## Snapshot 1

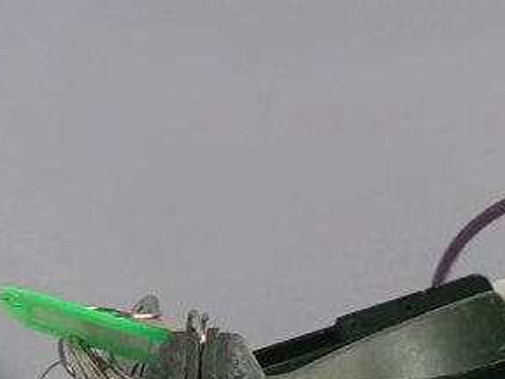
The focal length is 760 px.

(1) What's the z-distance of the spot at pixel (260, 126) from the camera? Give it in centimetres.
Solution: About 70.0 cm.
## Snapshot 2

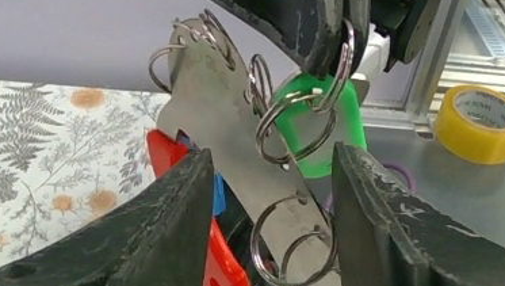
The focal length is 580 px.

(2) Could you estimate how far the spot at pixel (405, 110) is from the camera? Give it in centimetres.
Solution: 77.3 cm from the camera.
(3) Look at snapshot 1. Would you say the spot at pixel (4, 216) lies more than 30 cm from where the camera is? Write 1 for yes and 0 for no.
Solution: 1
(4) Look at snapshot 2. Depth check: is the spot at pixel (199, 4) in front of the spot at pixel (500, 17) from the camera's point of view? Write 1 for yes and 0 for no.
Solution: 1
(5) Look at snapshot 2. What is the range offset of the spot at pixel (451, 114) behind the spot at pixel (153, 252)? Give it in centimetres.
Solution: 62.9 cm, approximately.
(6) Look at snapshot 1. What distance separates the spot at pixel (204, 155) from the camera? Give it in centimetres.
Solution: About 71.1 cm from the camera.
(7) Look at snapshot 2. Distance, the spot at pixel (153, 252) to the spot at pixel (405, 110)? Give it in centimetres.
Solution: Looks like 72.6 cm.
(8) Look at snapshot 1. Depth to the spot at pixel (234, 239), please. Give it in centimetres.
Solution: I'd say 71.2 cm.
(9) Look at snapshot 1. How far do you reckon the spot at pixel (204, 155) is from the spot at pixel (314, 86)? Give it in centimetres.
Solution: Somewhere around 11.9 cm.
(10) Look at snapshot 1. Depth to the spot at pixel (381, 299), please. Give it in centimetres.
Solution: Depth: 69.0 cm.
